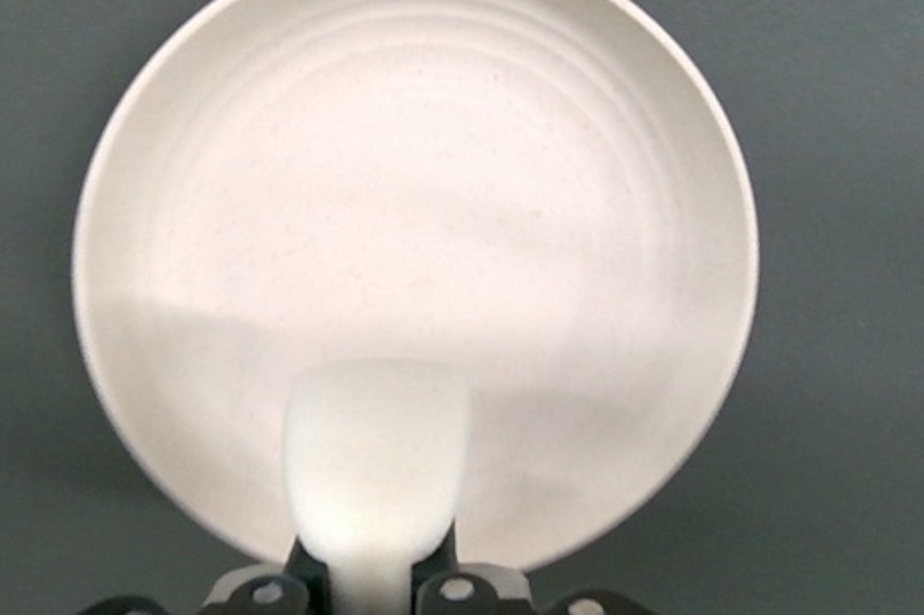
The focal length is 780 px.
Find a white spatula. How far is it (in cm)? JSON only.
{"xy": [371, 487], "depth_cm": 13.9}
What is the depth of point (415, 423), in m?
0.152
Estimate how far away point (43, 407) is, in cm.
25.3
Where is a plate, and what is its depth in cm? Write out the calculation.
Pixel: (417, 187)
Opposite edges: (75, 238), (756, 260)
Size in the image = √((756 - 75)² + (260 - 238)²) = 681 px
Real size ≈ 19.6 cm
Distance = focal length · real size / size in the image = 780 · 19.6 / 681 = 22.4 cm
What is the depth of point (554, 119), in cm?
23.4
